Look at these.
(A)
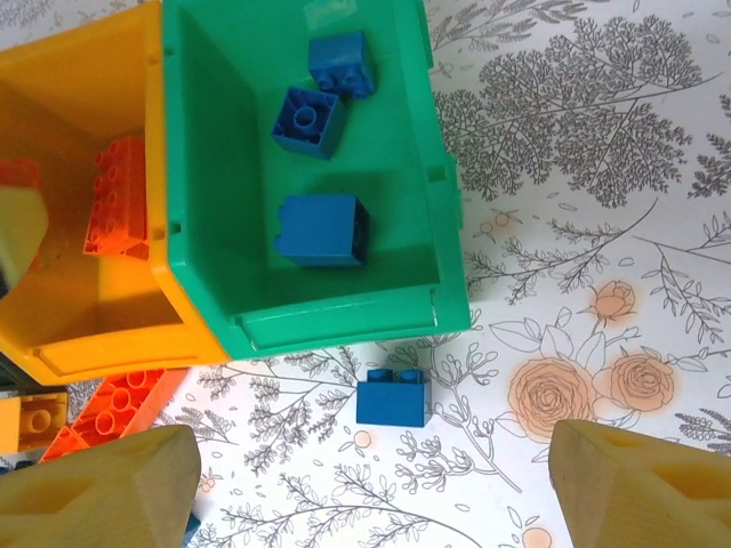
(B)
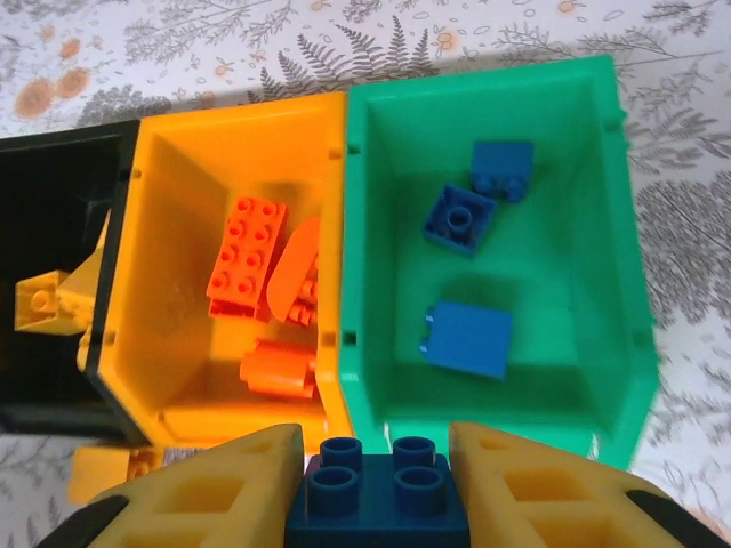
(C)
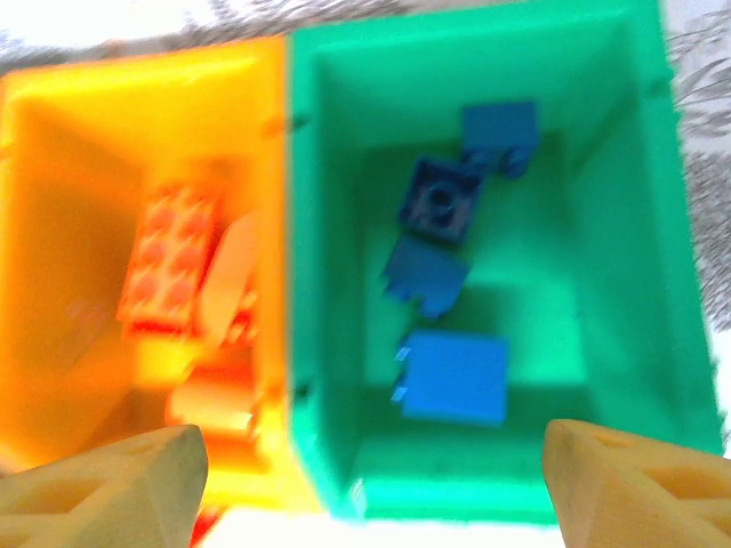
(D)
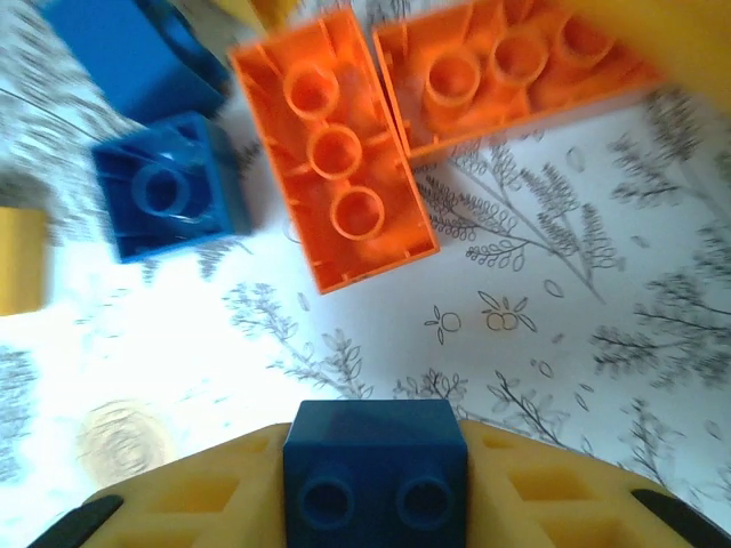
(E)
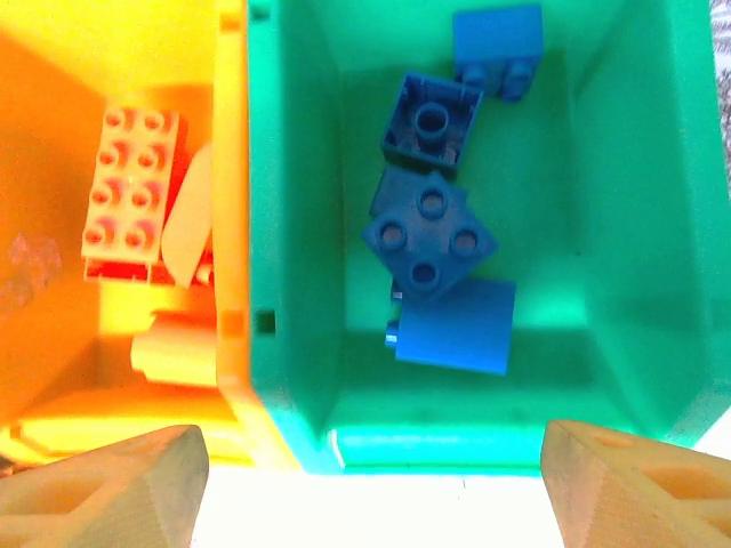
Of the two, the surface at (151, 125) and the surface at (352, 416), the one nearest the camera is the surface at (352, 416).
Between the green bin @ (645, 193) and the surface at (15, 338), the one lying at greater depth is the surface at (15, 338).
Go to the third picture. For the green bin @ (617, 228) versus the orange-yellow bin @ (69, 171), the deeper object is the orange-yellow bin.
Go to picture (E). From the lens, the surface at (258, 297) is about 119mm away.
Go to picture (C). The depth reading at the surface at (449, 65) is 159mm.
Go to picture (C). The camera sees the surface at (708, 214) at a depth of 196mm.
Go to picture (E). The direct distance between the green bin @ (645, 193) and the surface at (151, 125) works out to 179mm.
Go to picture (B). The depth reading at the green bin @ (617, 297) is 173mm.
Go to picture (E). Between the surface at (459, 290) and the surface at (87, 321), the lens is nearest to the surface at (459, 290).
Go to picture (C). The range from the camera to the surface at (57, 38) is 275mm.
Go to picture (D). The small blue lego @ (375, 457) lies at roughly 74mm from the camera.
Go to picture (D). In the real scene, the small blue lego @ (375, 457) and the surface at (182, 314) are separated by 88mm, point to point.
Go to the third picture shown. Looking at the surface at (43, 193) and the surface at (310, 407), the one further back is the surface at (43, 193).
